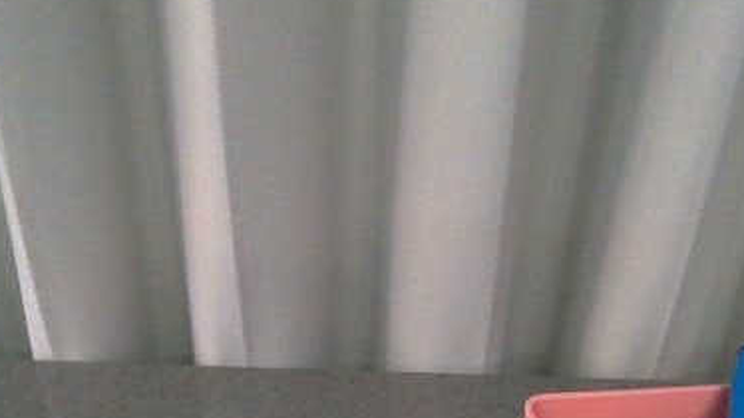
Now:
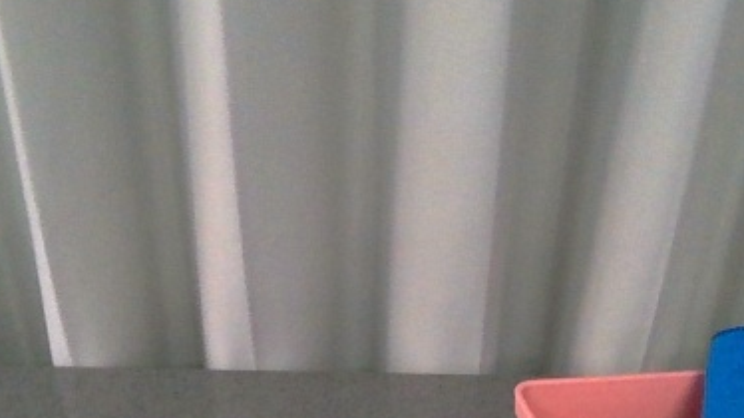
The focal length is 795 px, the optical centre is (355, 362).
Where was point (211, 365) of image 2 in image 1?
[201, 361]
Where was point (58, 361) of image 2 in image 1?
[38, 354]
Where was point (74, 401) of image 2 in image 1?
[54, 399]
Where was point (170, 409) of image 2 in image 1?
[155, 409]
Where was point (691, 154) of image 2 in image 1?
[716, 145]
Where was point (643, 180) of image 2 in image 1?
[664, 173]
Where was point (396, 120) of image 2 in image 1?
[400, 104]
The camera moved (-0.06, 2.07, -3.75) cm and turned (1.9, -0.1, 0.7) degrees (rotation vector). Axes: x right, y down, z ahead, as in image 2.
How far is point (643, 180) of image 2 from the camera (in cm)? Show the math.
Same point in image 1: (664, 173)
Lens distortion: small
Without the rotation = (664, 173) rotated by (-1.9, 0.1, -0.7) degrees = (661, 197)
Disparity in x = 661 - 643 = 18 px
Pixels from centre = 661 - 355 = 306 px
Depth = (focal length * move right - pixels from centre * move ahead) / disparity = (795 * (-0.06) - 306 * (-3.75)) / 18 = (-47.7 - (-1147.5)) / 18 = 1099.8 / 18 = 61.1 cm
